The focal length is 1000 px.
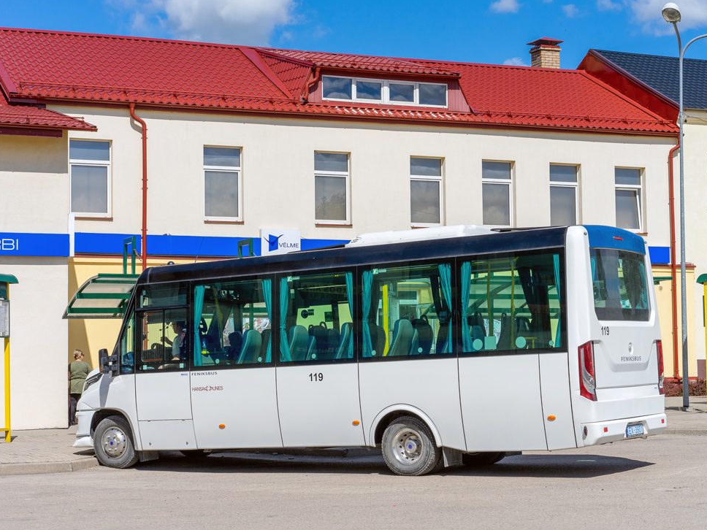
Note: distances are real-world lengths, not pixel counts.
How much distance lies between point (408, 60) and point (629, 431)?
18.7m

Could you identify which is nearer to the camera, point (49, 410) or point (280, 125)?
point (49, 410)

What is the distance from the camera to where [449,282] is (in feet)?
38.3

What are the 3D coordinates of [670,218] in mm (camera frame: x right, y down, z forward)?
(8750, -1283, 27357)

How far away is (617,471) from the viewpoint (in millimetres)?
11576

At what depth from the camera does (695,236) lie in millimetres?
29007

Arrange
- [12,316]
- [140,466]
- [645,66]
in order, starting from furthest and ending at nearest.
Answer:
[645,66], [12,316], [140,466]

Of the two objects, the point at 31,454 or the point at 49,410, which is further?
the point at 49,410

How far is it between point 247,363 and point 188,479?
164cm

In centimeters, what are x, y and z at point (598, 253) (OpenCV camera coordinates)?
(273, -13, 1107)

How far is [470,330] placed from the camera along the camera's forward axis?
1148 centimetres

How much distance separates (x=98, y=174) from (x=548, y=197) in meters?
11.4

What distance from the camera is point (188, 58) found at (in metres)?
26.6

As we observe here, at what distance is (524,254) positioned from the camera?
11.2 meters

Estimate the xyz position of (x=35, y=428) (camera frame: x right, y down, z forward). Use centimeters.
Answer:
(-625, 321, 2000)

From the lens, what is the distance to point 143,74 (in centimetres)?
2493

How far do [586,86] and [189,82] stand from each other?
41.3ft

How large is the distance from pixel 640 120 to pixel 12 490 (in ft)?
68.9

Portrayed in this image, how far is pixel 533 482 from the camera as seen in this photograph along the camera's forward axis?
1088cm

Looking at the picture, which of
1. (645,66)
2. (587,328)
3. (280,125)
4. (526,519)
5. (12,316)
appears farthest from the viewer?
(645,66)

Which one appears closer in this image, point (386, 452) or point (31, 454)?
point (386, 452)

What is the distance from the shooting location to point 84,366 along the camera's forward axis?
21084 mm

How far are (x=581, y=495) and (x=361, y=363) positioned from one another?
138 inches
